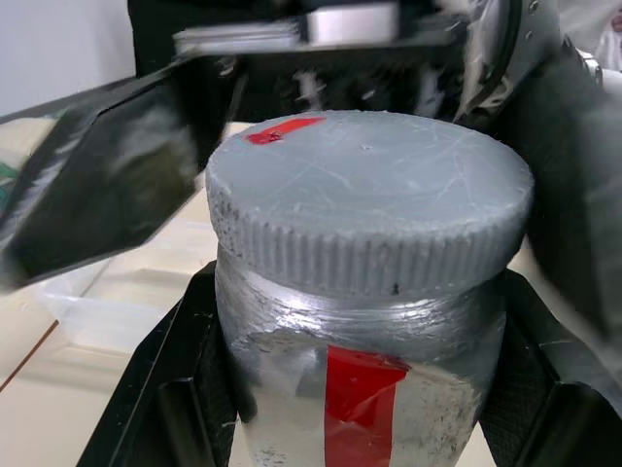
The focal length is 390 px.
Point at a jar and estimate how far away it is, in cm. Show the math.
Location: (362, 390)
Edge pixels: (217, 288), (499, 288)
Size in the image = 499 - 217 = 282 px
Physical size ~ 4.6 cm
Distance from the camera = focal length * physical size / size in the image = 390 * 4.6 / 282 = 6.4 cm
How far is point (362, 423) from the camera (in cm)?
6.1
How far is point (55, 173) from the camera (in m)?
0.06
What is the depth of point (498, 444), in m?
0.07
